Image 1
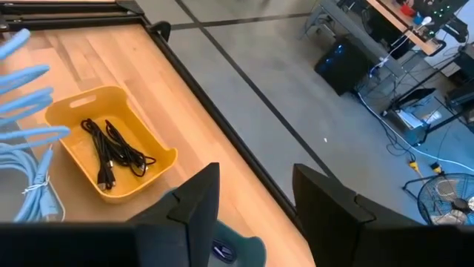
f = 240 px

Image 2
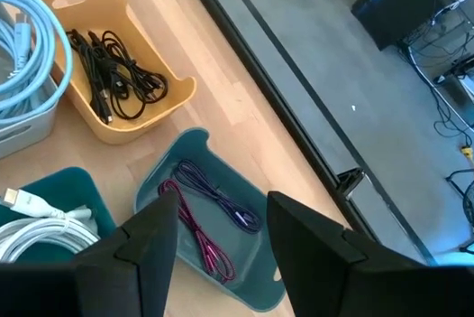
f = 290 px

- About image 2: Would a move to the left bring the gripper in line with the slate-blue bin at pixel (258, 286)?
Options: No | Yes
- No
